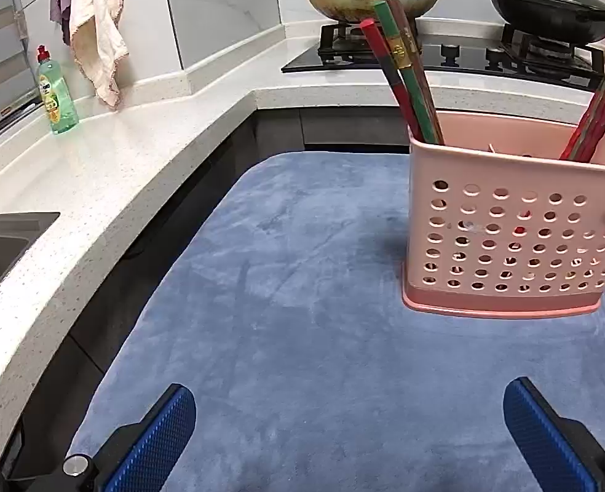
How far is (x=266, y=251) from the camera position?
37.3cm

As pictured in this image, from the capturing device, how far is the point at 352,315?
0.298 m

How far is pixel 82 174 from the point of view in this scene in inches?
19.31

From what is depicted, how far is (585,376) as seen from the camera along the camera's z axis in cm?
21.4

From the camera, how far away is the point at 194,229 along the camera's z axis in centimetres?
51.8

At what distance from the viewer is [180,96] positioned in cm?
68.4

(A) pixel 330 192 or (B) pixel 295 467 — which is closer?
(B) pixel 295 467

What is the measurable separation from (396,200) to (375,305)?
0.153 metres

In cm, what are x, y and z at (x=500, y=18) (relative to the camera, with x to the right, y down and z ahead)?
(56.5, -69.9, 87.0)

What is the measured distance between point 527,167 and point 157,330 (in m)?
0.313

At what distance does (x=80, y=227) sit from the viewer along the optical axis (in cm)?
36.7

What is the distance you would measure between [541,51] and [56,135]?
1.160 metres

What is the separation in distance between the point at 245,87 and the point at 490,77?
1.493 feet

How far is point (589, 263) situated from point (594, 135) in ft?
0.322

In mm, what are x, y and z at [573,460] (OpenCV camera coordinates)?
(58, 47, 57)

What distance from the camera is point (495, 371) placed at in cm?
23.8

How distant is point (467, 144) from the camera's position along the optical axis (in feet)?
0.821

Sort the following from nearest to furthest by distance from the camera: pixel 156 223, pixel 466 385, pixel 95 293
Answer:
pixel 466 385 < pixel 95 293 < pixel 156 223

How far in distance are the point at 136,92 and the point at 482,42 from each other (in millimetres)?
873

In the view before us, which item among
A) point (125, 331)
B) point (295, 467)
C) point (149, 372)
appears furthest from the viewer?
point (125, 331)

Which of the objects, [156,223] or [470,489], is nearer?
[470,489]

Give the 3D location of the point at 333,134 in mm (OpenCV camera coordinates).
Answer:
(54, -205, 675)

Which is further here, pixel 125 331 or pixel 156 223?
pixel 156 223
